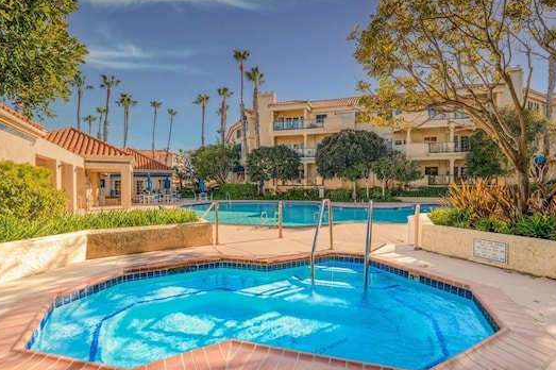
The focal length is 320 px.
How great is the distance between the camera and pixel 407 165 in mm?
25805

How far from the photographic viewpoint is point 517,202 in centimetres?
758

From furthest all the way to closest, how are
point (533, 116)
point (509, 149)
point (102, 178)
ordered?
point (102, 178) > point (533, 116) > point (509, 149)

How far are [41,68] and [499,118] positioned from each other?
10.9m

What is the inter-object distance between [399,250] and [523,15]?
6.54 m

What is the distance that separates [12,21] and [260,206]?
21.3 m

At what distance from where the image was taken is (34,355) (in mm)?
3318

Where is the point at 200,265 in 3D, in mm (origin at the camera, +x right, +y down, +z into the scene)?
(-1766, 1845, 7492)

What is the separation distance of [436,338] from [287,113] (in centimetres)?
3358

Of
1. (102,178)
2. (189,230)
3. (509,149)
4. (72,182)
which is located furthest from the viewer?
(102,178)

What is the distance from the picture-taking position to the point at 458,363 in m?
2.95

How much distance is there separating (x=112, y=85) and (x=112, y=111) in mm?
4939

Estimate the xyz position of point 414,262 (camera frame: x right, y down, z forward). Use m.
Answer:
(3.07, 1.73, 7.08)

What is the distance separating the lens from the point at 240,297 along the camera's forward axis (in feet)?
20.8

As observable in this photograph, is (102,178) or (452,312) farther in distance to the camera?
(102,178)

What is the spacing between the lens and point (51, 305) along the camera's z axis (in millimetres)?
4939

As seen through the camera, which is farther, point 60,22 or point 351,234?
point 351,234

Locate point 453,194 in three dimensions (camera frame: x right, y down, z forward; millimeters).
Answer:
(5138, 265, 9169)

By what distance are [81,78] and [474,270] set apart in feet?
185

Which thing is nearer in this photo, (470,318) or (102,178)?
(470,318)

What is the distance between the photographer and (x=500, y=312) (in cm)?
415

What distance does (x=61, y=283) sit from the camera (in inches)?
228

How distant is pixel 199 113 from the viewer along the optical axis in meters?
50.8
